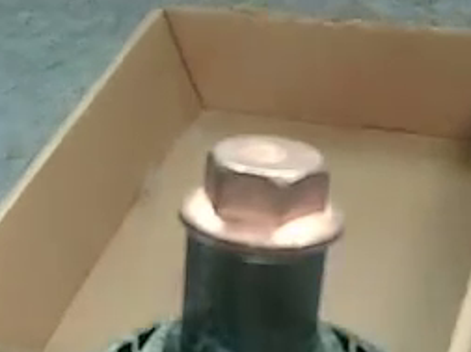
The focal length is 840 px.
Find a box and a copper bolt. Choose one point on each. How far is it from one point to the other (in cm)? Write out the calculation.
Box: at (427, 118), depth ≈ 31.9 cm
Copper bolt: at (261, 198), depth ≈ 10.0 cm
Offset across the image ≈ 6.1 cm
Depth offset = 31.9 − 10.0 = 21.9 cm
Distance = √(offset across the image² + depth offset²) = √(6.1² + 21.9²) = 22.7 cm
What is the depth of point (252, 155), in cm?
10.2
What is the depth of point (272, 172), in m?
0.099
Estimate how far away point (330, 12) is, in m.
0.398
